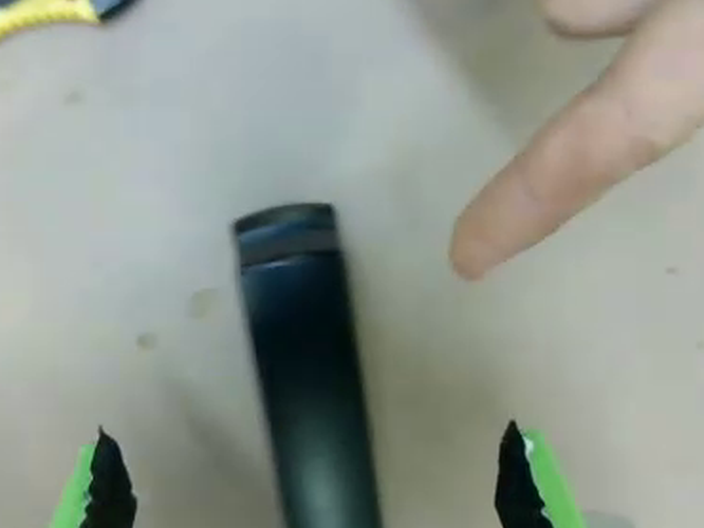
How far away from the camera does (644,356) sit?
0.770 feet

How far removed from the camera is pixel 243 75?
20.9 cm

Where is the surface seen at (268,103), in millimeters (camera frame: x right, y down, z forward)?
(-26, -50, 211)

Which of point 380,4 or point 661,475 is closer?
point 380,4

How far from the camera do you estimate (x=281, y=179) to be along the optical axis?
0.702ft

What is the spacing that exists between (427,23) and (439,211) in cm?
6.1

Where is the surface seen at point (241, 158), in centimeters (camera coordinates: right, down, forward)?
(-3.4, -3.3, 21.2)

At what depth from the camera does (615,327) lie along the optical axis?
0.232 meters

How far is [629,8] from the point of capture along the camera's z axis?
124mm

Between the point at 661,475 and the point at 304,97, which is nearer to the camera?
the point at 304,97

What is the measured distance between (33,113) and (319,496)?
5.88 inches

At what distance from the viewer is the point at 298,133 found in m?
0.213

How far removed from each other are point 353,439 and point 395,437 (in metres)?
0.040

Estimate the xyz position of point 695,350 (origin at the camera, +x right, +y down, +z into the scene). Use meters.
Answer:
(0.129, 0.033, 0.237)

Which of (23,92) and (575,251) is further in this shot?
(575,251)

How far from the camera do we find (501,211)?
13.4cm

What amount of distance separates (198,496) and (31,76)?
0.495 ft

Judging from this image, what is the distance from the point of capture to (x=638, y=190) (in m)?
0.227

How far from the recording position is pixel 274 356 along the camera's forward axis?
0.610 ft

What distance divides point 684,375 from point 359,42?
168 mm

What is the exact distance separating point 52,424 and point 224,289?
0.077 m
